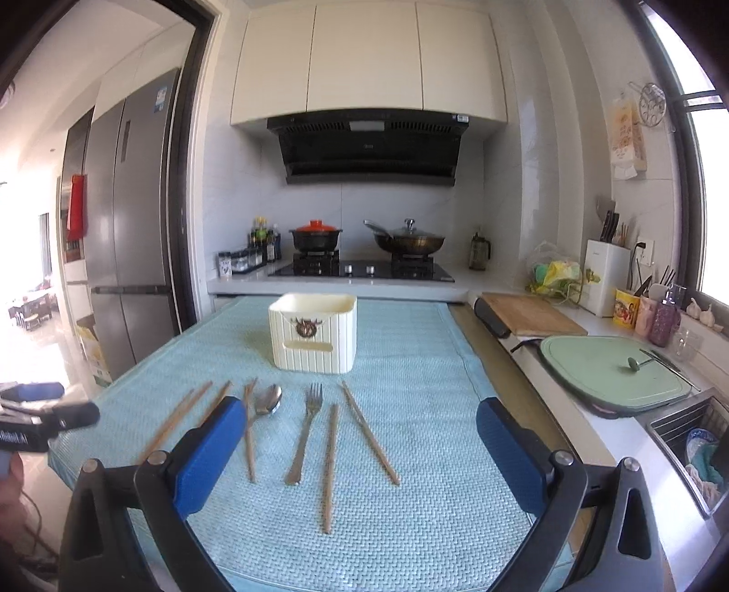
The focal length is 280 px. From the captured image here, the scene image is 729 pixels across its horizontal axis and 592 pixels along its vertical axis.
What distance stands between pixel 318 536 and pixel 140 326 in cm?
138.4

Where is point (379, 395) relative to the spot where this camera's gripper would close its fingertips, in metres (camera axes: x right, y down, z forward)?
(0.031, 0.102, 0.339)

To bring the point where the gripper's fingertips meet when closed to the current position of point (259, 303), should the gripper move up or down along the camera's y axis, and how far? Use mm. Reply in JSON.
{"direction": "up", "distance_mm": 77}

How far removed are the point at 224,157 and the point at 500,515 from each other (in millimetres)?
1448

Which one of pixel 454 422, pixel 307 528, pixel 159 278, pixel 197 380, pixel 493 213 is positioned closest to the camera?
pixel 307 528

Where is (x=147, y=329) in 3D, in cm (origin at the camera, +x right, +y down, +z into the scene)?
(-104.2, 7.3, 108.4)

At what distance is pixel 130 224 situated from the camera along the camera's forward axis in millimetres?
922

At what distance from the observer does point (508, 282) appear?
1046mm

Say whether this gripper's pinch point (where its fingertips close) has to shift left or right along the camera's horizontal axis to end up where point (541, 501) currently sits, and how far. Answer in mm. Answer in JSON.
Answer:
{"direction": "right", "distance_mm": 54}

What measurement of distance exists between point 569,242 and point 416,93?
33.92 inches

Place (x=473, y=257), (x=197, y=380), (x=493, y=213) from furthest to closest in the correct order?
(x=473, y=257) → (x=493, y=213) → (x=197, y=380)

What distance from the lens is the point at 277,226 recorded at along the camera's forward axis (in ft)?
4.788

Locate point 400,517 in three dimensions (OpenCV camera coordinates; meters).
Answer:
(0.043, 0.217, 0.242)

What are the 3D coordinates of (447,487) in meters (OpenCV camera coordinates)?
(0.104, 0.207, 0.277)

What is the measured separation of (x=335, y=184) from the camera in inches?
55.25

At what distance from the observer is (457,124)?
0.927 meters

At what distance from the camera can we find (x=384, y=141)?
114.5 centimetres

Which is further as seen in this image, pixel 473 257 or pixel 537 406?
pixel 473 257

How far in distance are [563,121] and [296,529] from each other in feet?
4.589

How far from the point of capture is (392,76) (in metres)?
0.865

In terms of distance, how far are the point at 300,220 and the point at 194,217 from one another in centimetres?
67.7

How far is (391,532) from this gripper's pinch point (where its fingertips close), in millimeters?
212

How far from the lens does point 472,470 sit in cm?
29.9

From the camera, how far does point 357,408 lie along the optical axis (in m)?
0.421

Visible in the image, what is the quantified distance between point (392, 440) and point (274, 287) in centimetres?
79.0

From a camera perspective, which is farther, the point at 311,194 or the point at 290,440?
the point at 311,194

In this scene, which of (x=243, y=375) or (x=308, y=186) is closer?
(x=243, y=375)
